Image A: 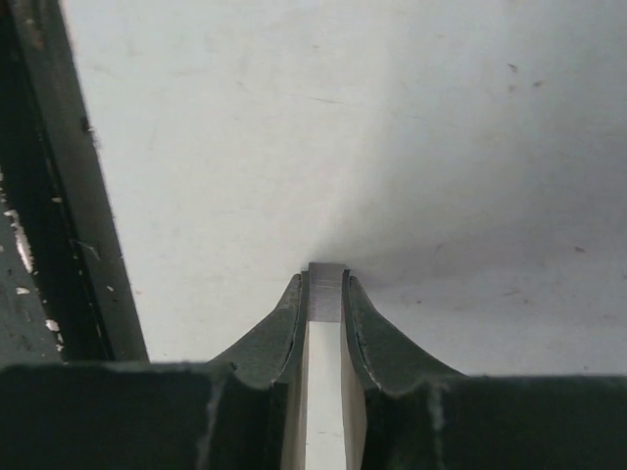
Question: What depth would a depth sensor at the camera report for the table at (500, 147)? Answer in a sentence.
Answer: From the viewpoint of this photo, the table at (500, 147) is 0.12m away.

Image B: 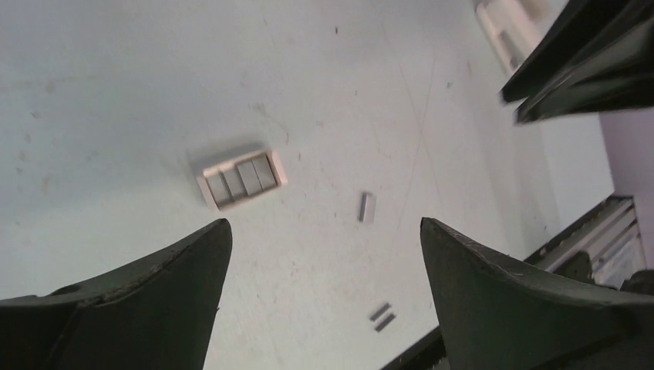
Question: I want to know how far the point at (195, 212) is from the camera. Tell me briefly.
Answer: Measured from the camera, the point at (195, 212) is 0.25m away.

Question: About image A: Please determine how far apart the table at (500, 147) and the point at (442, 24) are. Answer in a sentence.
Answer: The distance of the table at (500, 147) from the point at (442, 24) is about 0.04m.

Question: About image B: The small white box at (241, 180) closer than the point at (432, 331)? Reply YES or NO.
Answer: YES

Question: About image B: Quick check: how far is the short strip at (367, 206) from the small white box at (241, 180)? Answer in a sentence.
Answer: As the crow flies, the short strip at (367, 206) to the small white box at (241, 180) is 0.13m.

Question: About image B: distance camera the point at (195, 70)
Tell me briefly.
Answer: The camera depth at the point at (195, 70) is 0.25m.

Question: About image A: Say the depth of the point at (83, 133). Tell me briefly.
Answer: The point at (83, 133) sits 0.14m from the camera.

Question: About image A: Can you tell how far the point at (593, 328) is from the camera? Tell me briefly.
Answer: The point at (593, 328) lies at roughly 0.15m from the camera.

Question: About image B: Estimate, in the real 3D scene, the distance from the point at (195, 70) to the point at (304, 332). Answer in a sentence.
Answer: The distance separating the point at (195, 70) and the point at (304, 332) is roughly 0.23m.

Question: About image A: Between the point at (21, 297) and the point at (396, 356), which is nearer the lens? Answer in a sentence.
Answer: Comparing the point at (396, 356) and the point at (21, 297), the smaller distance from the camera belongs to the point at (396, 356).

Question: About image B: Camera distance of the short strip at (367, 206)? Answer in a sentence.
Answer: The estimated depth of the short strip at (367, 206) from the camera is 0.32m.

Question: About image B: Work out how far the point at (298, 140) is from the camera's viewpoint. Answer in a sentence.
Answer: The photo places the point at (298, 140) at a depth of 0.29m.

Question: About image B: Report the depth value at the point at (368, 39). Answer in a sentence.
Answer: The photo places the point at (368, 39) at a depth of 0.34m.

